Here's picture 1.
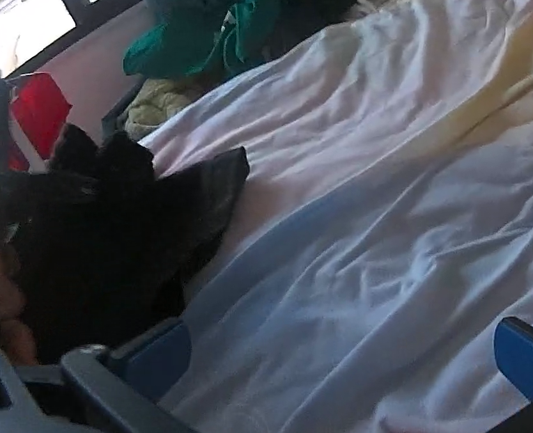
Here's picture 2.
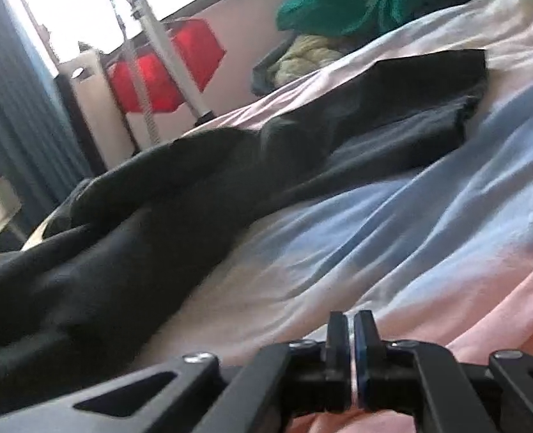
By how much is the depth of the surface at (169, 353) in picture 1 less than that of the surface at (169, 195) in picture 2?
11.7 inches
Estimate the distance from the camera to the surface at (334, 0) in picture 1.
51.5 inches
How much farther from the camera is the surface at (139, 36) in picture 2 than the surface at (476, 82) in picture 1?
37.1 inches
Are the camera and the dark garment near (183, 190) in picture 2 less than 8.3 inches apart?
no
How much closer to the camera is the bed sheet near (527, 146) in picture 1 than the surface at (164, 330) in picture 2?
2.0 inches
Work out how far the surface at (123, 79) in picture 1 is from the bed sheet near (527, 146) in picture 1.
66.3 inches
